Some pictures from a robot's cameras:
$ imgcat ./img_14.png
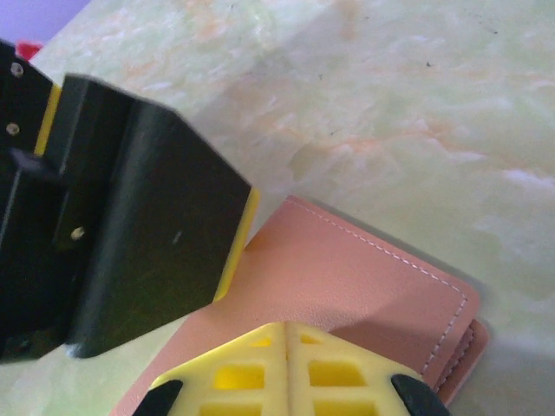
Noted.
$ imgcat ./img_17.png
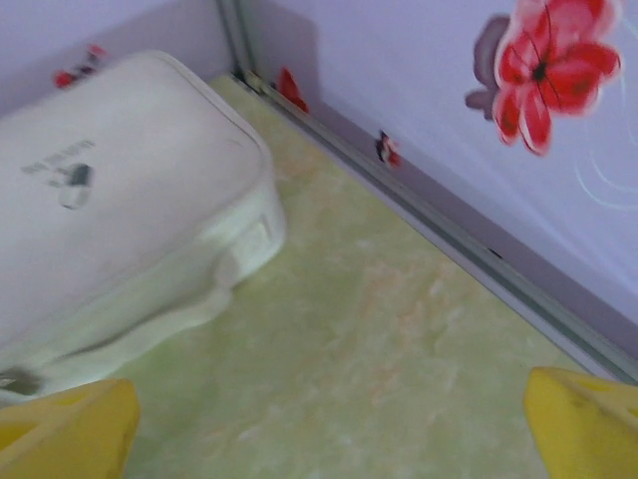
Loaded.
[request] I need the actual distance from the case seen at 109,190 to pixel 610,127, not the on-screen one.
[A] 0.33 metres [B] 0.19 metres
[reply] A
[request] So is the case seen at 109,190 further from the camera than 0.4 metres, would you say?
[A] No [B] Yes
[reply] A
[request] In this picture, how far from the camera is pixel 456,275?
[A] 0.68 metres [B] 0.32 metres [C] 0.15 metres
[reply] B
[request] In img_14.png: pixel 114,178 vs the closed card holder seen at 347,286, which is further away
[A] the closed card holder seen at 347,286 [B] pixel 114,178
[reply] A
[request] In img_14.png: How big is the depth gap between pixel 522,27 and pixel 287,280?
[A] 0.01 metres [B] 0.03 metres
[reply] B
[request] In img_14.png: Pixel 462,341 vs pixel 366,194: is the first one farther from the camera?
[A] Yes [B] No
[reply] B
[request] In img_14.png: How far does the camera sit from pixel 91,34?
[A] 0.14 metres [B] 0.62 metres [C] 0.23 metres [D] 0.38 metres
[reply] D
